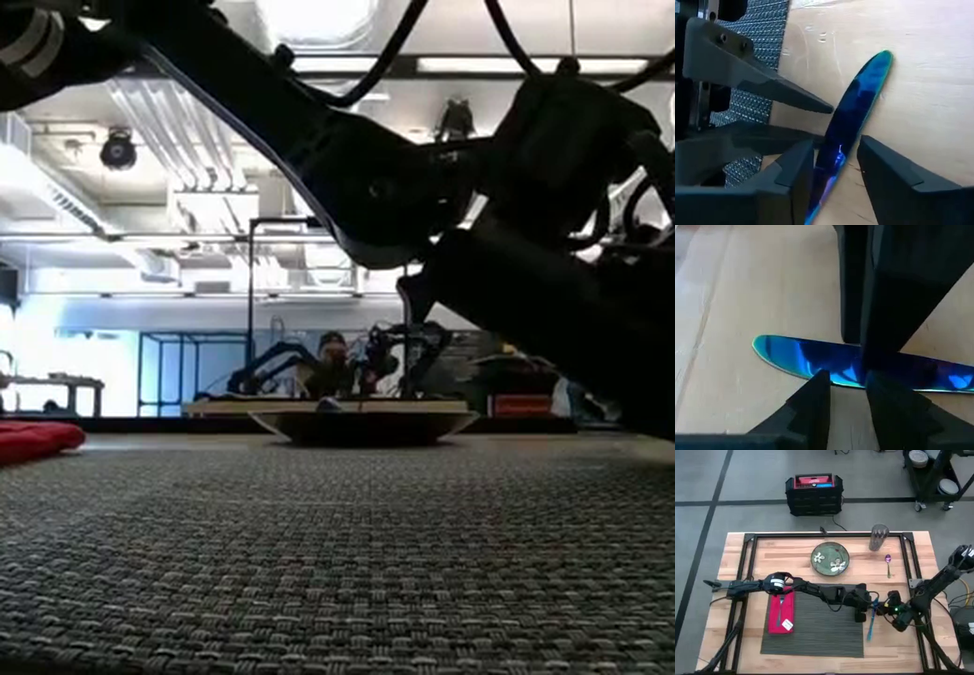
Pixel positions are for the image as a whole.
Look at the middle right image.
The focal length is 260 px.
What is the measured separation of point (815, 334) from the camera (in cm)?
13.9

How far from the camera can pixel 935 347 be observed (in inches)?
4.84

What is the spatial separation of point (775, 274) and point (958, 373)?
0.127 m

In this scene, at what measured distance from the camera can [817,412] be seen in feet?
0.228

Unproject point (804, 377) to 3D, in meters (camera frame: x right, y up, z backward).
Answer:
(-0.009, -0.019, -0.118)

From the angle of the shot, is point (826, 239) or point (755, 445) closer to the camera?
point (755, 445)

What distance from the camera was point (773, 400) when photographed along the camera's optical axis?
0.114 metres

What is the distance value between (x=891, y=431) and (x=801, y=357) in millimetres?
59

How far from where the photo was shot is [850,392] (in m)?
0.111

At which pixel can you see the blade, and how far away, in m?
[808, 359], 0.123 m

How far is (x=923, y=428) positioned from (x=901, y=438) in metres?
0.014

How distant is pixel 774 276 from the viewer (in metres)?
0.173

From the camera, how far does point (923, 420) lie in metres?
0.064

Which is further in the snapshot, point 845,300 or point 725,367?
point 725,367

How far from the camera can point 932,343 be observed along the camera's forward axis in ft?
0.409

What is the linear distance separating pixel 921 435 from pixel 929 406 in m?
0.014

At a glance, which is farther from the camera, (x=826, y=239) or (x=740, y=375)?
(x=826, y=239)

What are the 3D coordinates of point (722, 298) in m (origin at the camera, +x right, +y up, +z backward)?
(-0.065, 0.025, -0.162)
